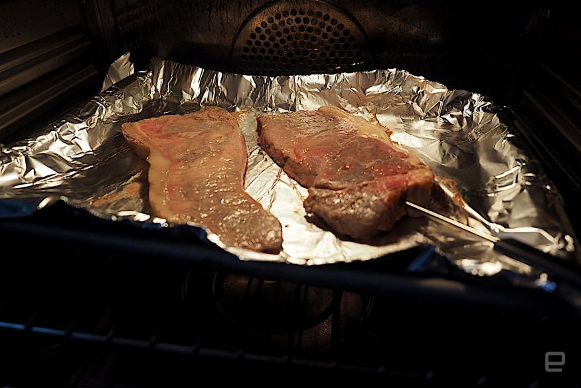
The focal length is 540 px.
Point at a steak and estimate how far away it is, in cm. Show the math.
Position in the image: (346, 169)
Edge pixels: (259, 118), (425, 204)
Apparent span = sqrt((425 - 259)**2 + (204 - 118)**2) = 187 px
Physical span ~ 16.0 cm
Depth = focal length * physical span / apparent span = 540 * 16.0 / 187 = 46.2 cm
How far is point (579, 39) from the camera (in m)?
0.44
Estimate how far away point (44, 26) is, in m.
0.51
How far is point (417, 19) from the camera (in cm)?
54.1
